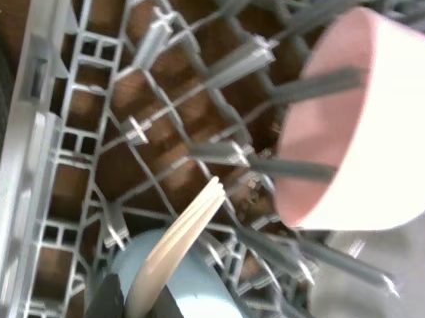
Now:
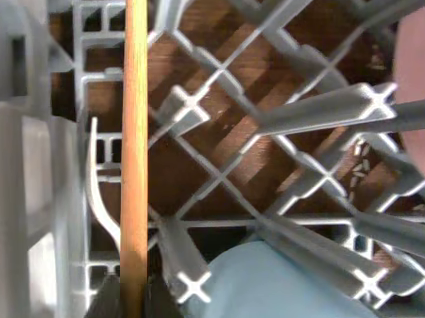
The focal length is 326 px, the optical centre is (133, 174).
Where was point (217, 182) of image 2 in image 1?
[151, 184]
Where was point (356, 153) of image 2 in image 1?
[252, 186]
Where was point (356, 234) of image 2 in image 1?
[237, 241]
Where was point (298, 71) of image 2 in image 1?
[223, 120]
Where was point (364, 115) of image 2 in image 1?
[235, 159]
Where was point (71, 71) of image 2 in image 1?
[65, 79]
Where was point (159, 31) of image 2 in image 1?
[135, 67]
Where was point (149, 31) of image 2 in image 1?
[127, 65]
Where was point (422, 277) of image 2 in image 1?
[270, 277]
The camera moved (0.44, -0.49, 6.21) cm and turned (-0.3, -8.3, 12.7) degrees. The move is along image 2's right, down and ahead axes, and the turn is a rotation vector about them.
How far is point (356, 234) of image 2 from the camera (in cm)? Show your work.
Same point in image 1: (237, 241)
Lens distortion: small
Corrected for the turn = (237, 241) rotated by (0.3, 8.3, -12.7) degrees = (305, 212)
Disparity in x = 305 - 356 = -51 px
Pixels from centre = 305 - 133 = 172 px
Depth = (focal length · move right - pixels from centre · move ahead) / disparity = (326 · 0.44 - 172 · 6.21) / (-51) = (143.44 - 1068.12) / (-51) = -924.68 / (-51) = 18.1 cm
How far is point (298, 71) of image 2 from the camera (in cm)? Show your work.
Same point in image 1: (223, 120)
Lens distortion: small
Corrected for the turn = (223, 120) rotated by (0.3, 8.3, -12.7) degrees = (261, 91)
Disparity in x = 261 - 298 = -37 px
Pixels from centre = 261 - 133 = 128 px
Depth = (focal length · move right - pixels from centre · move ahead) / disparity = (326 · 0.44 - 128 · 6.21) / (-37) = (143.44 - 794.88) / (-37) = -651.44 / (-37) = 17.6 cm
